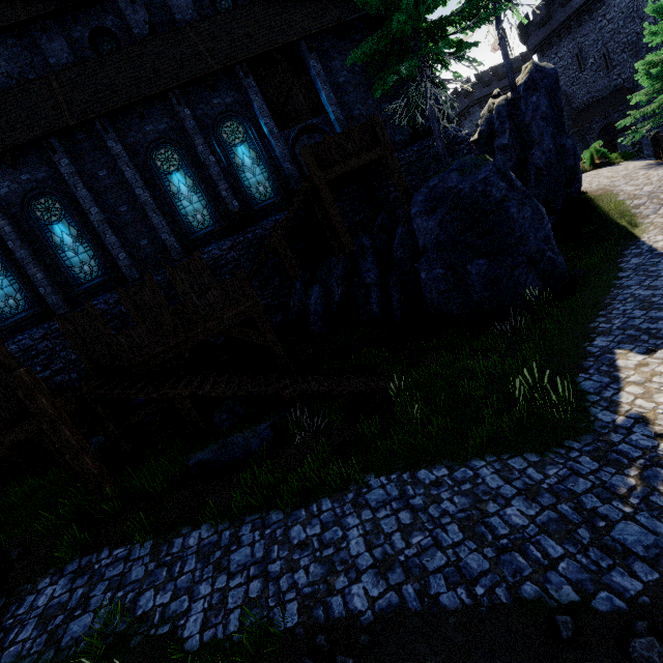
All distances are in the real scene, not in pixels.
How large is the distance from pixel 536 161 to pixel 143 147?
1711 cm

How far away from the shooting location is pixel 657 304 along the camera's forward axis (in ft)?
31.0

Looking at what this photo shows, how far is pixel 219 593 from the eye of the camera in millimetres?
5637

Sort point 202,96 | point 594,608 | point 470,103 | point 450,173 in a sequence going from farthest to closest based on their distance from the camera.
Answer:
point 470,103 > point 202,96 > point 450,173 > point 594,608

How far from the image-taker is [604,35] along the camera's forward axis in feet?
96.0

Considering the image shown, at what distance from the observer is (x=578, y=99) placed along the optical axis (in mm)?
33375

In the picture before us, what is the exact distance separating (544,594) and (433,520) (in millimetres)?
1787

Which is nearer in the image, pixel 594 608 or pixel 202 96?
pixel 594 608

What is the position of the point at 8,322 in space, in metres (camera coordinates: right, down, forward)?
(-12.69, -0.35, 13.03)

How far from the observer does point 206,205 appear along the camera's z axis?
14422 millimetres

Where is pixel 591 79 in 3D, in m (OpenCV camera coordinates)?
(24.77, -24.08, 31.64)

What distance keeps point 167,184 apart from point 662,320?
17497mm

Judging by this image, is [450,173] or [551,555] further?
[450,173]

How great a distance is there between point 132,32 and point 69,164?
815 centimetres

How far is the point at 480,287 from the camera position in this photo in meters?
12.9

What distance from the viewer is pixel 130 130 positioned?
1341cm

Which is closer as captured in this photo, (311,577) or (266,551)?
(311,577)

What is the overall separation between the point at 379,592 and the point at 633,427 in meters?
5.52

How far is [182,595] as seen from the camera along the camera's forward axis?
5801 mm

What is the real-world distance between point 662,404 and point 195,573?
9.43 meters

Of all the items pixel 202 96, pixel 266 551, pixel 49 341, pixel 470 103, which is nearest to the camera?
pixel 266 551

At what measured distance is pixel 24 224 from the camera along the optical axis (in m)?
12.9

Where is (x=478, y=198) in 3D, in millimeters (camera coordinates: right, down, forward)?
(5192, -4715, 11742)
